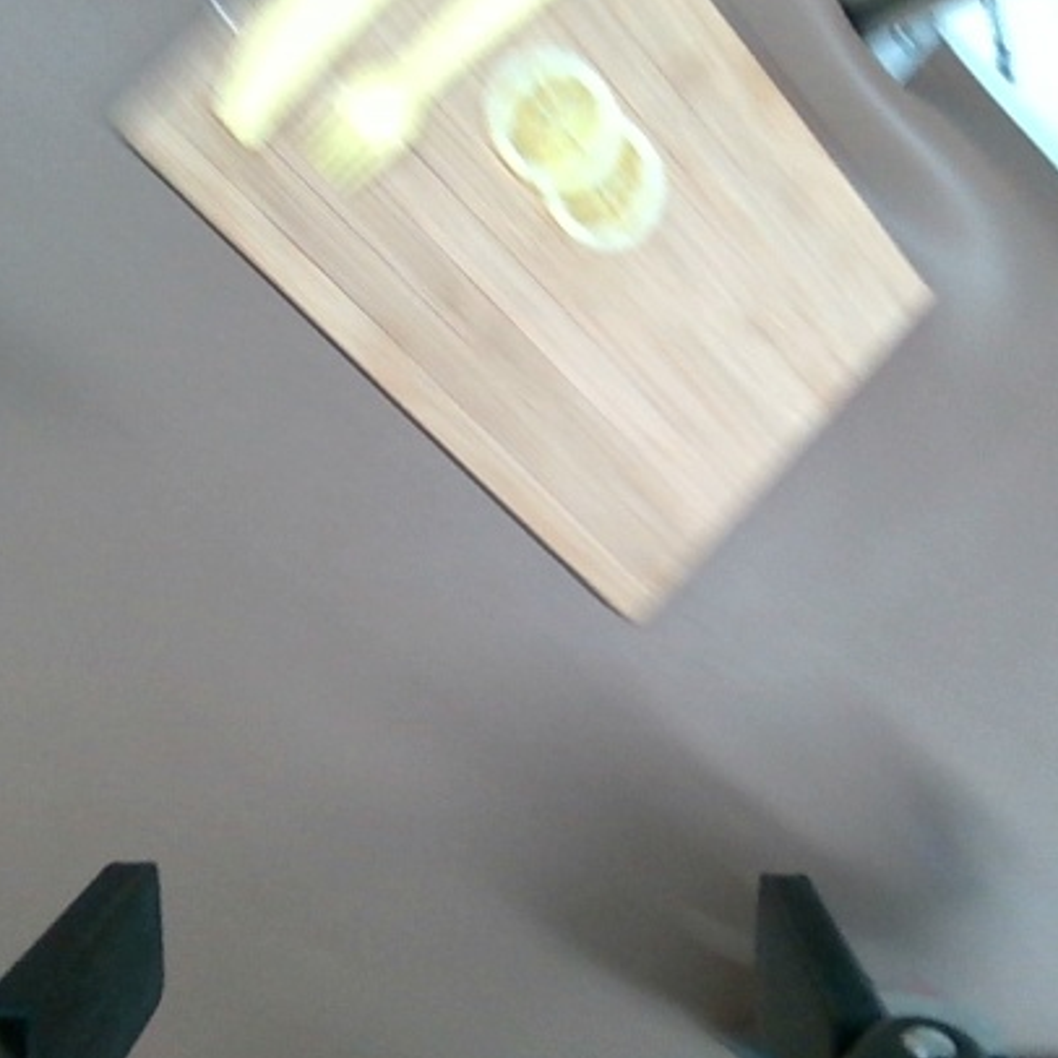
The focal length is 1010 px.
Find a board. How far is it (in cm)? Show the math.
Pixel: (543, 303)
Edge pixels: (362, 371), (715, 5)
Size in the image = sqrt((715 - 362)^2 + (371 - 5)^2) = 508 px
Real size ≈ 24.2 cm
Distance = focal length * real size / size in the image = 1010 * 24.2 / 508 = 48.1 cm
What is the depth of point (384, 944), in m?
0.535
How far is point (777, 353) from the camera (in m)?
0.523
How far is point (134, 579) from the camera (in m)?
0.466
